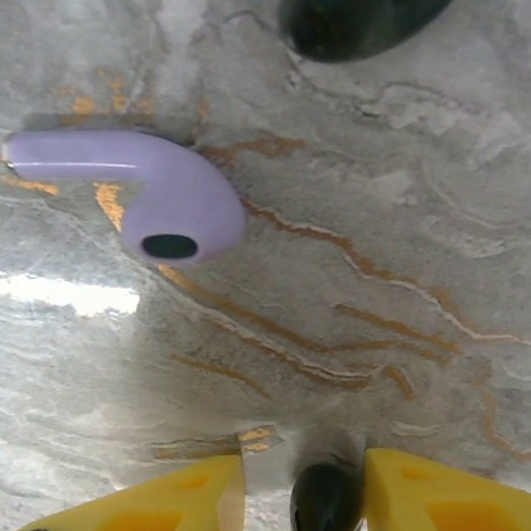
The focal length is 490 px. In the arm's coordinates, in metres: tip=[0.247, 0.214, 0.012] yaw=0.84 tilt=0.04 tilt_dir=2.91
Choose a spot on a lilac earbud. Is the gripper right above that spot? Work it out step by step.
Lilac earbud: at (186, 218)
Spot straight below the gripper: (303, 474)
Error right in the image ≈ -0.012 m
Error up in the image ≈ 0.054 m
Image right, in the arm's axes = (cos(yaw), sin(yaw)) = (cos(0.84), sin(0.84)) = (0.667, 0.745)
Image up, in the arm's axes = (-sin(yaw), cos(yaw)) = (-0.745, 0.667)
Move = error right × image right + error up × image up = -0.012 × (0.667, 0.745) + 0.054 × (-0.745, 0.667) = (-0.048, 0.027) m
Goal = tip + move = (0.247, 0.214) + (-0.048, 0.027) = (0.199, 0.241) m
Length of the move = √((-0.048)² + 0.027²) = 0.055 m
Lined up (within 0.02 m)? 0.055 ≥ 0.02, so no
